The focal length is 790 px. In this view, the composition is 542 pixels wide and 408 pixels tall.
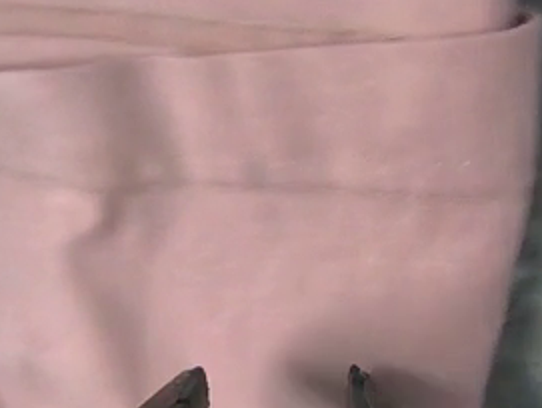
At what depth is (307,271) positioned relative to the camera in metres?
0.154

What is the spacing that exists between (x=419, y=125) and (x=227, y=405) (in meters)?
0.080

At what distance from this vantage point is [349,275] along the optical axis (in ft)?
0.490

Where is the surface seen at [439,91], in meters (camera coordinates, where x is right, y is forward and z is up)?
(0.027, 0.128, 0.018)

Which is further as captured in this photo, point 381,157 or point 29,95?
point 29,95

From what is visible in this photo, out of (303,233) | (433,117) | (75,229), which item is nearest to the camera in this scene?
(433,117)

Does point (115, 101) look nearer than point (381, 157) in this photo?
No

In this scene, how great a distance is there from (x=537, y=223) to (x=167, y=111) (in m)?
0.075

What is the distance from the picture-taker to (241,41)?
149mm

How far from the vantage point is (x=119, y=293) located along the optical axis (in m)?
0.185

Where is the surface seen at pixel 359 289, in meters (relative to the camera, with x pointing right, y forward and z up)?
(0.017, 0.149, -0.016)

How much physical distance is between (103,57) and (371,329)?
7.8 centimetres

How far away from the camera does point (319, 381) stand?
0.526ft

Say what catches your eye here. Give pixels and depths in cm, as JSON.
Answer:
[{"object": "pink cloth", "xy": [209, 217], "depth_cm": 16.6}]

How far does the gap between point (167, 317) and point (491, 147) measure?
86 mm

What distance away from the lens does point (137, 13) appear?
0.158m

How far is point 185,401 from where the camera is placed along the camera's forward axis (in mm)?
125

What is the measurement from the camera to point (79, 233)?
184 mm
